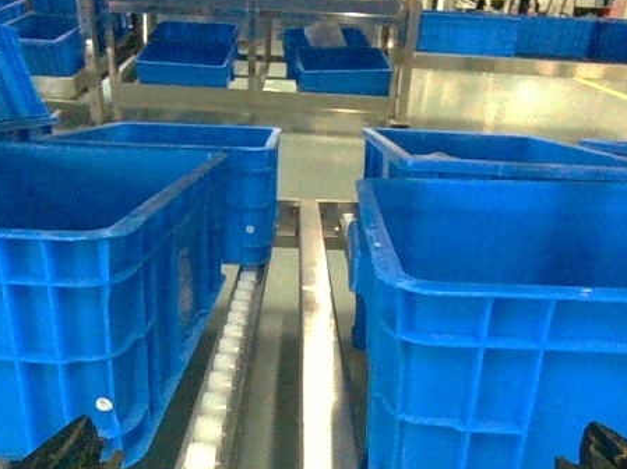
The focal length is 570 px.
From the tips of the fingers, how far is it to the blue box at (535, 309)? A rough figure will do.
8 inches.

